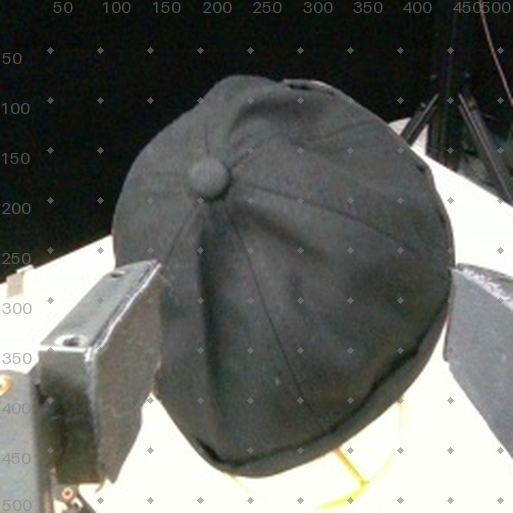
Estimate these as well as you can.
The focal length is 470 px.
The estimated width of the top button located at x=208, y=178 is 0.6 inches.
